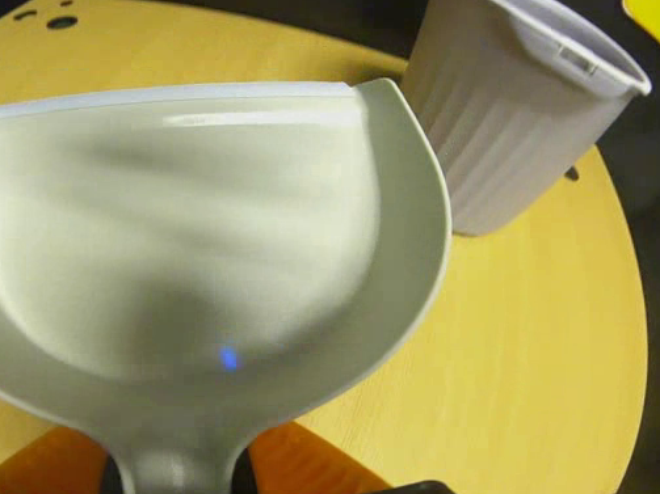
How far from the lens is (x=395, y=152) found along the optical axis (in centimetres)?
16.2

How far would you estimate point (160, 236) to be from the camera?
0.464 feet

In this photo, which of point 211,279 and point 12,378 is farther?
point 211,279

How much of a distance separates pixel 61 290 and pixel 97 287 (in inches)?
0.57

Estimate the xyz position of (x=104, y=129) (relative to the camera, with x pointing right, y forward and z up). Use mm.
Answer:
(-85, 139, 53)

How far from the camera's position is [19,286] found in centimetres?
12.2

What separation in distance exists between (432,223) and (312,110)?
7.0 cm

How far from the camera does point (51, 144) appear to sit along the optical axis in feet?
0.44

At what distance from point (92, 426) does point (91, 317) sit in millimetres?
51

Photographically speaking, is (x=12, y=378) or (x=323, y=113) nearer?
(x=12, y=378)

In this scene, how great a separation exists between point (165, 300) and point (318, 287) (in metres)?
0.05

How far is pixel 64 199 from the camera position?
0.442 ft

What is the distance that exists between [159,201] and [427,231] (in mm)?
97

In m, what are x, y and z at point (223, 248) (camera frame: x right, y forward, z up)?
(-0.038, 0.146, -0.001)

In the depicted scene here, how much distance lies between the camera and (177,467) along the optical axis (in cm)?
9.0

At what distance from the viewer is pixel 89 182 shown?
5.42 inches

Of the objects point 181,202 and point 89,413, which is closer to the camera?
point 89,413

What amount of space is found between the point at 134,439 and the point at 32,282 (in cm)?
8.0

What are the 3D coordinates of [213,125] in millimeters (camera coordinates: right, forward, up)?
(-43, 150, 53)

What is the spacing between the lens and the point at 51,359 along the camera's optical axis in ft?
0.38

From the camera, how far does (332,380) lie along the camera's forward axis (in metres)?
0.12
